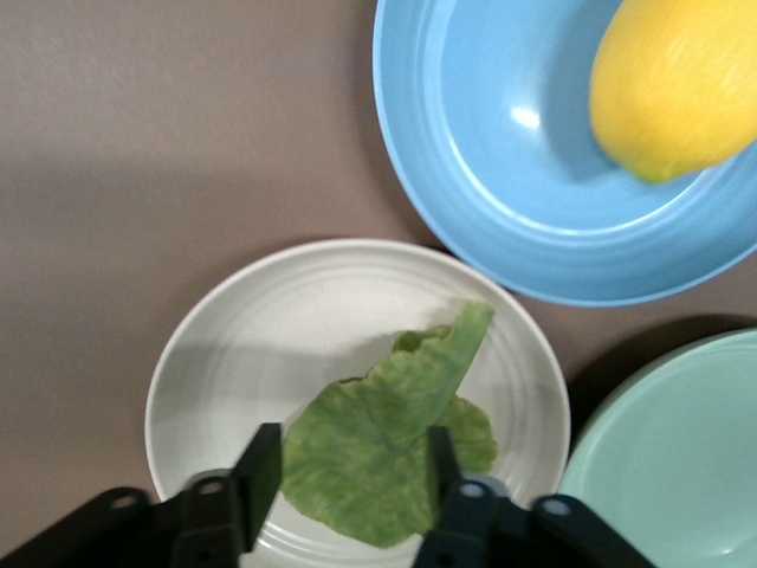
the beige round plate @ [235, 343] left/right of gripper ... Left.
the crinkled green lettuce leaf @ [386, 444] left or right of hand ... Right.
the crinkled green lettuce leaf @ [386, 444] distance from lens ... 223 mm.
